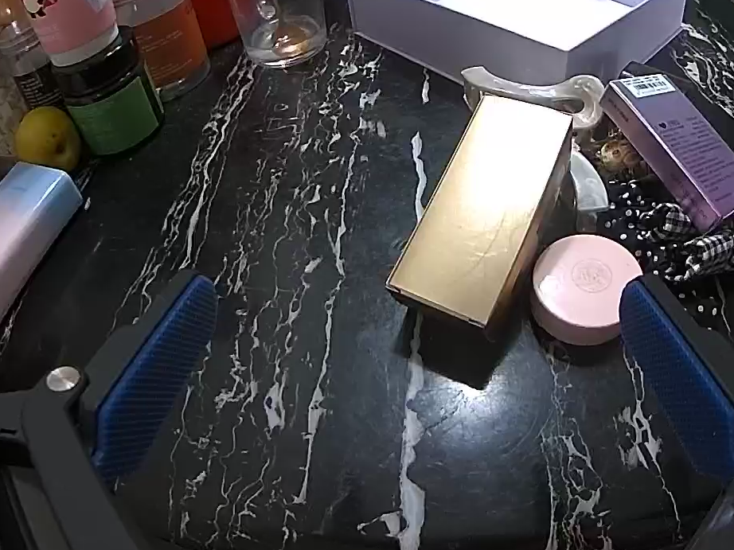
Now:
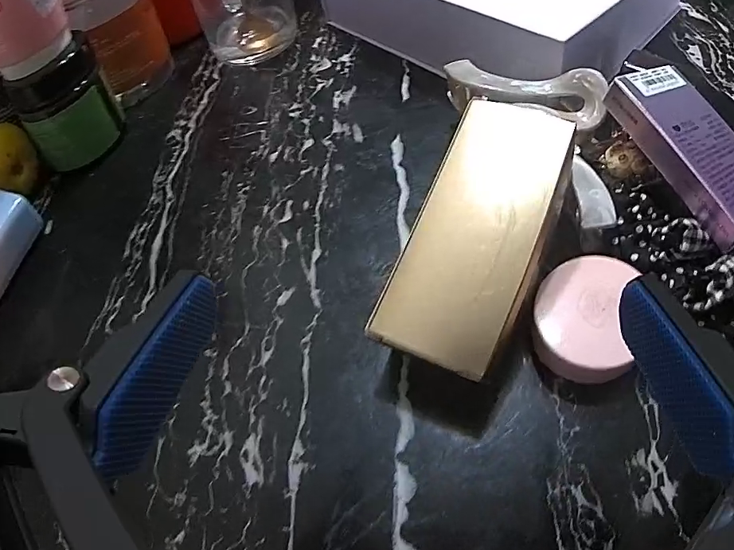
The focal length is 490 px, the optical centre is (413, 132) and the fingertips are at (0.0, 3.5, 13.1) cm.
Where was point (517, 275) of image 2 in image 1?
[516, 242]
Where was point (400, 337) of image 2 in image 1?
[414, 290]
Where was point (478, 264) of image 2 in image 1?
[482, 232]
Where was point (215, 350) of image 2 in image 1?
[245, 311]
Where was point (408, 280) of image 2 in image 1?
[422, 245]
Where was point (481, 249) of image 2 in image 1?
[485, 220]
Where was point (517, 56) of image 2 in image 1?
[526, 64]
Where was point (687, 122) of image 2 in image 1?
[673, 121]
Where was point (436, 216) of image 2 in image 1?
[447, 192]
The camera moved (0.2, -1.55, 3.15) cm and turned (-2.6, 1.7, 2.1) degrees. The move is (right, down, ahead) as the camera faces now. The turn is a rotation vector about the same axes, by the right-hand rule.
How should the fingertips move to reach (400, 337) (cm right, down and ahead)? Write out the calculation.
Same point in image 1: (414, 290)
Lens distortion: too large to triangulate
Estimated depth: about 15.3 cm
Right of the camera: about -0.4 cm
Down from the camera: about 6.8 cm
From the fingertips = (right, down, depth) - fingertips = (-0.4, 6.8, 15.3) - (0.0, 3.5, 13.1) = (-0.4, 3.3, 2.2) cm
If I closed now, would that point be between the fingertips? no
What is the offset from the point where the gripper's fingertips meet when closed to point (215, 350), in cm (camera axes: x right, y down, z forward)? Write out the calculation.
Same point in image 1: (245, 311)
Lens distortion: too large to triangulate
Estimated depth: about 18.6 cm
Right of the camera: about -8.7 cm
Down from the camera: about 9.5 cm
From the fingertips = (right, down, depth) - fingertips = (-8.7, 9.5, 18.6) - (0.0, 3.5, 13.1) = (-8.7, 6.0, 5.5) cm
If I closed now, would that point be between the fingertips? no
